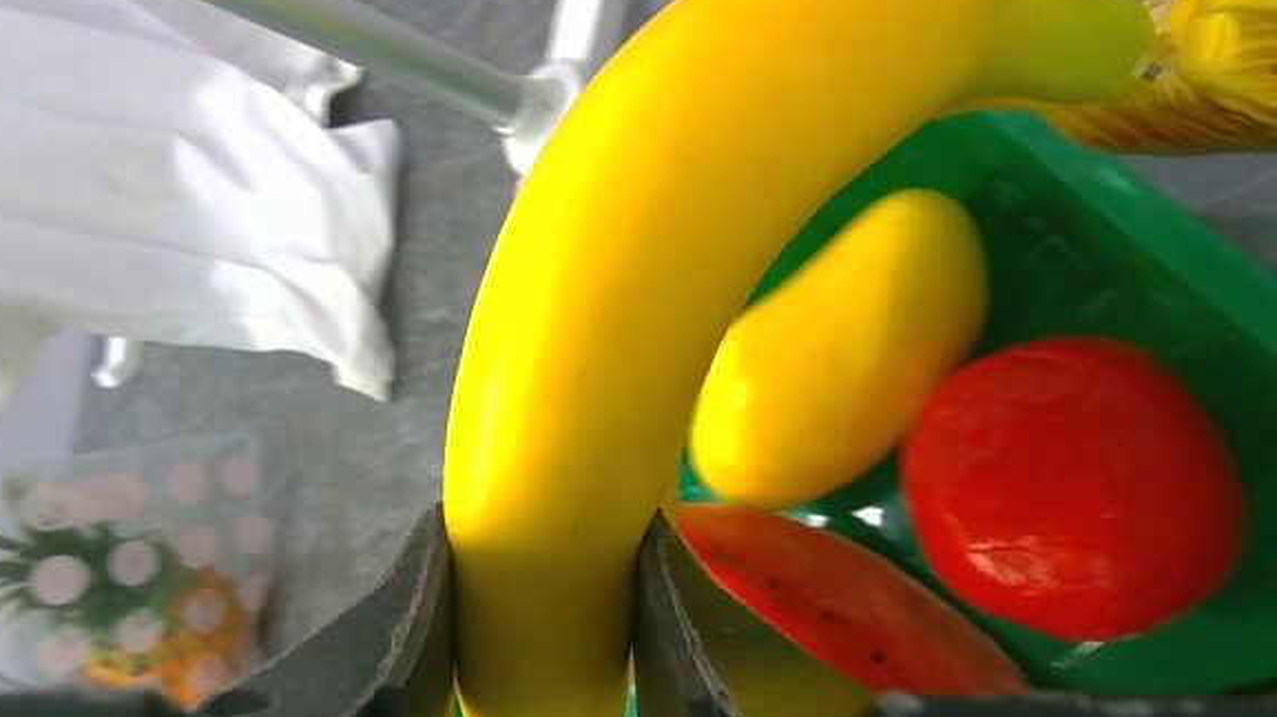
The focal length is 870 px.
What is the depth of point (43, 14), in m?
0.524
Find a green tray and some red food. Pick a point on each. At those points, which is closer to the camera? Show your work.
Green tray: pixel (1092, 255), depth ≈ 26.3 cm
Red food: pixel (1072, 487), depth ≈ 20.1 cm
Compare the depths: 20.1 < 26.3
Answer: red food
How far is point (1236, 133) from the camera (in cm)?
14.5
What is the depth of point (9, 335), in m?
0.475
